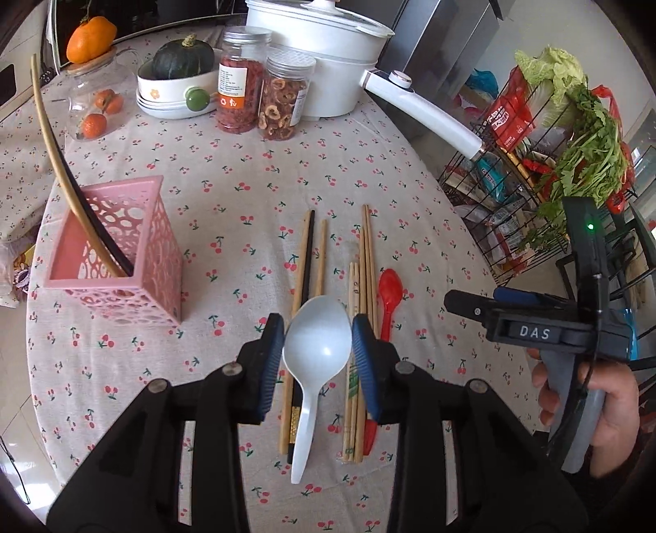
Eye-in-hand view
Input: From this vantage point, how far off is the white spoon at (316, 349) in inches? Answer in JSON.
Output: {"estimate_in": 5}
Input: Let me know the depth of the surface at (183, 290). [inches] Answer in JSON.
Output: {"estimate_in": 8}
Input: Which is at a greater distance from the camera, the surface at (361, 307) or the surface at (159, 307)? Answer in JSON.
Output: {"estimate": "surface at (361, 307)"}
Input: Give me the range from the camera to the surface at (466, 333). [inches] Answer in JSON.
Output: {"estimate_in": 10}
